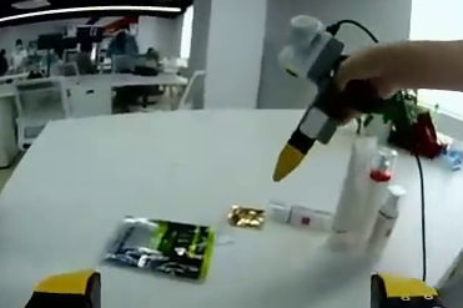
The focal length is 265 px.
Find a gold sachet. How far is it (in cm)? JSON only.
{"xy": [245, 217], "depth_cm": 47.0}
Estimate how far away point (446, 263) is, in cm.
34.1
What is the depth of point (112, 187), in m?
0.519
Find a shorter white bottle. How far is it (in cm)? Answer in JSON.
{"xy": [386, 215], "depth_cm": 34.6}
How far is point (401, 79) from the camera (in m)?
0.240
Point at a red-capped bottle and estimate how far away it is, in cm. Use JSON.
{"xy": [377, 170], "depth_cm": 37.8}
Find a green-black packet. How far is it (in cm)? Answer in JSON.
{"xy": [164, 247], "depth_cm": 36.8}
